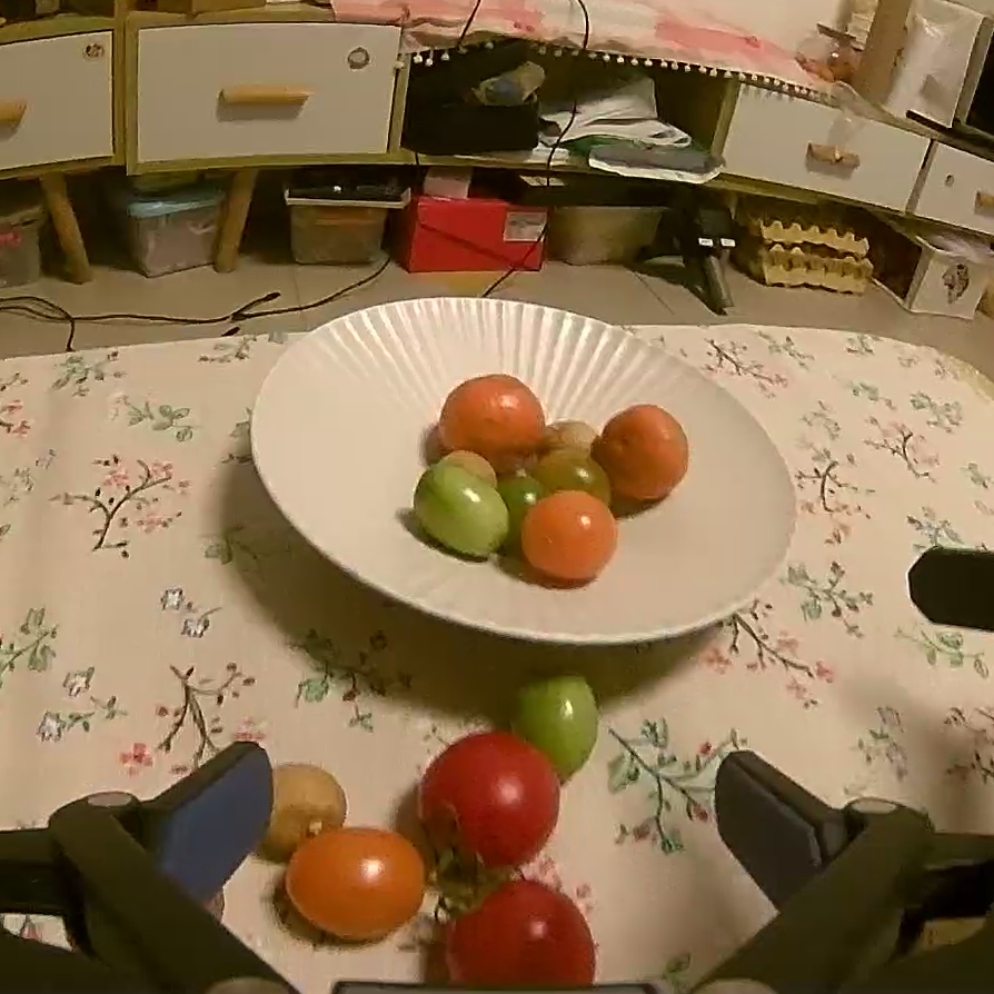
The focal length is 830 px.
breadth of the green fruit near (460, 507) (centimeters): 3.5
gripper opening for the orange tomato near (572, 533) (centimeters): 3.2
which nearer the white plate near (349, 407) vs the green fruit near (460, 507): green fruit
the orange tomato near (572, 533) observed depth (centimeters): 27.2
